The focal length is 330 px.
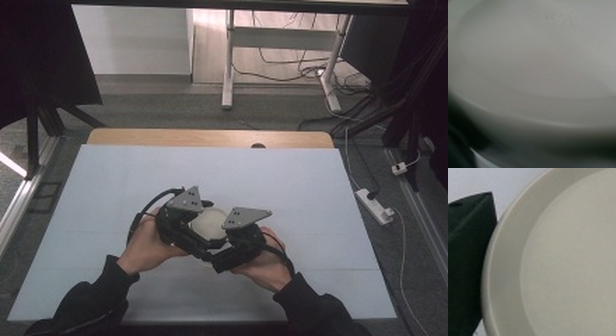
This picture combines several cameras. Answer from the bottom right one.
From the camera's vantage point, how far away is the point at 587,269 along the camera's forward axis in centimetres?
8.1

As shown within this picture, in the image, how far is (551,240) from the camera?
0.086 meters

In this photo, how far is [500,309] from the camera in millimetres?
82

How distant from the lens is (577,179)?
9.0 cm

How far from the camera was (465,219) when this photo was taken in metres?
0.088

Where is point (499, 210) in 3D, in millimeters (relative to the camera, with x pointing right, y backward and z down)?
(-25, -293, -35)

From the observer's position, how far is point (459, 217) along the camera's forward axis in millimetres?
89

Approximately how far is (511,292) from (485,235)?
19mm

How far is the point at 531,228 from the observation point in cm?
8.9

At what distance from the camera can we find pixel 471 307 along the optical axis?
8.9 cm

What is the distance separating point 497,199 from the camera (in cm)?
29.9

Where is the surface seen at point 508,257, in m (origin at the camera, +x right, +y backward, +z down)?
(-0.005, -0.087, 0.001)

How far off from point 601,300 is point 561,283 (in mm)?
11

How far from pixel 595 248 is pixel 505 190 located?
23.0cm

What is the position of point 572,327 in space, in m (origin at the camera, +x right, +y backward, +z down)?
(0.009, -0.077, 0.017)
